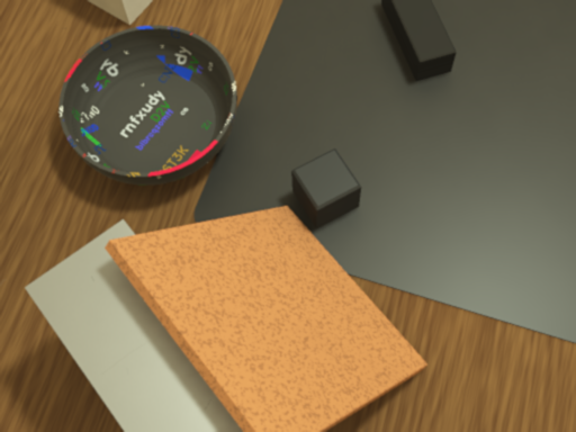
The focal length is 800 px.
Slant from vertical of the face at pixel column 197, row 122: 90 deg
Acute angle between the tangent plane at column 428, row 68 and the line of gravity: 0 deg
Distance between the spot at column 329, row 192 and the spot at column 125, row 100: 134 millimeters
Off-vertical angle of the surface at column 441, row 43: 90 deg
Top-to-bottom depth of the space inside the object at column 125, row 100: 26 millimeters
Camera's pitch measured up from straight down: 25 deg
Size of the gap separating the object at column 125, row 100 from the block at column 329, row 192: 39 millimeters
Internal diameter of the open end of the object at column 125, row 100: 89 millimeters
